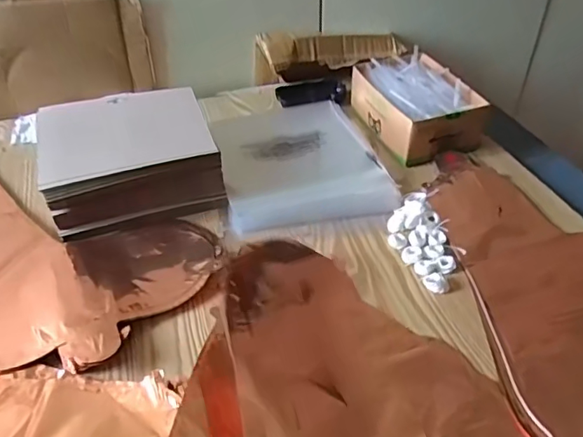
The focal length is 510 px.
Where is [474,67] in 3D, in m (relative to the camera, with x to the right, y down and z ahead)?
(0.411, -0.339, 1.138)

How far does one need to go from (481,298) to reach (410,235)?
0.109 meters

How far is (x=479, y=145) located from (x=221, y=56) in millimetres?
677

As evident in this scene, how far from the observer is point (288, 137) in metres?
0.747

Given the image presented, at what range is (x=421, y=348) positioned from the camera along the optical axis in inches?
18.65

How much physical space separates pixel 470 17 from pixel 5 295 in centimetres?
101.1

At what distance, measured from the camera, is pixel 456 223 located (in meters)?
0.591

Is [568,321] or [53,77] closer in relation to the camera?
[568,321]

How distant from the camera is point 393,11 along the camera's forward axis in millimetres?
1157

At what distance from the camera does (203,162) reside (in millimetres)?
619

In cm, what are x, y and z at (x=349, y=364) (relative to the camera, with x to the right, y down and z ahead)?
(5.2, 13.0, 45.5)

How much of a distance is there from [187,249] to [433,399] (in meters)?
0.300

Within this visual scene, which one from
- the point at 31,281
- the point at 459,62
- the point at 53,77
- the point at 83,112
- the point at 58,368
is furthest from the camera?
the point at 459,62

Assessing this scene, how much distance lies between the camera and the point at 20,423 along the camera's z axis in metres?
0.425

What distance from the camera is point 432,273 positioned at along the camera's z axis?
0.541m

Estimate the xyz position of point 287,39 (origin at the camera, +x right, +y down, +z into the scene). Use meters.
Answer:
(-0.006, -0.295, 0.843)

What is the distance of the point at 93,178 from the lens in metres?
0.574

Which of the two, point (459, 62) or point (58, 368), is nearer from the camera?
point (58, 368)

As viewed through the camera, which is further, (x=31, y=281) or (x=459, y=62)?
(x=459, y=62)

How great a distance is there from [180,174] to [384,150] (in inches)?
11.85

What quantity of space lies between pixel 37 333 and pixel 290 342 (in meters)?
0.238

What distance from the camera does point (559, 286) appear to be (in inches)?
20.36

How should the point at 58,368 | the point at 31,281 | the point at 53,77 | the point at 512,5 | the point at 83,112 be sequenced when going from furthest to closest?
the point at 512,5
the point at 53,77
the point at 83,112
the point at 31,281
the point at 58,368
